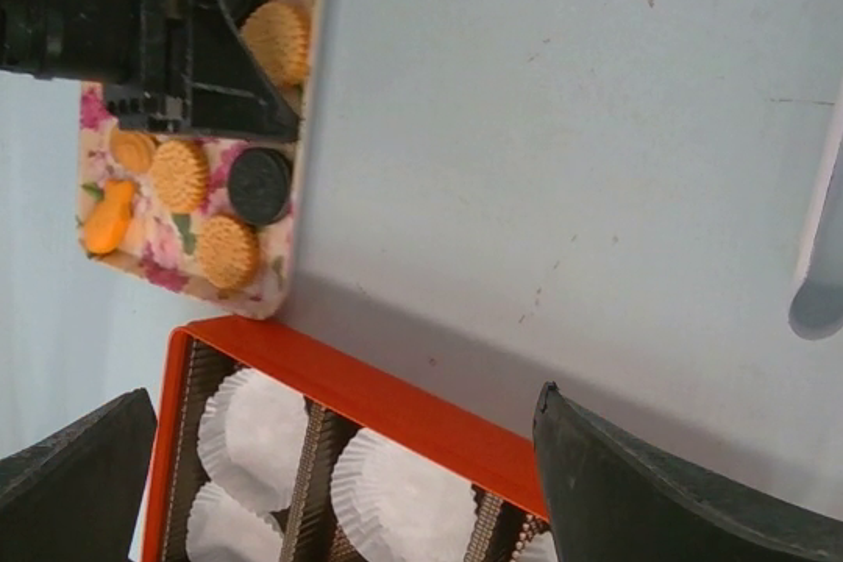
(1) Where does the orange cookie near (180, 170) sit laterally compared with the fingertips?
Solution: Left: 4.2 inches
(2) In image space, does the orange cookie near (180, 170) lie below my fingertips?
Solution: Nope
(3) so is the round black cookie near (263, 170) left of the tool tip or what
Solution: Yep
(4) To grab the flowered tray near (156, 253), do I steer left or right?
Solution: Left
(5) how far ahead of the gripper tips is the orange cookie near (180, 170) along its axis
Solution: Roughly 10.6 inches
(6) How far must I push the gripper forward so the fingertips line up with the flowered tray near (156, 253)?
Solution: Roughly 10.1 inches
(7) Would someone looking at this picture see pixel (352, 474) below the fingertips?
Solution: Yep
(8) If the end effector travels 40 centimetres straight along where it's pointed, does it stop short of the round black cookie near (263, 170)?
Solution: Nope
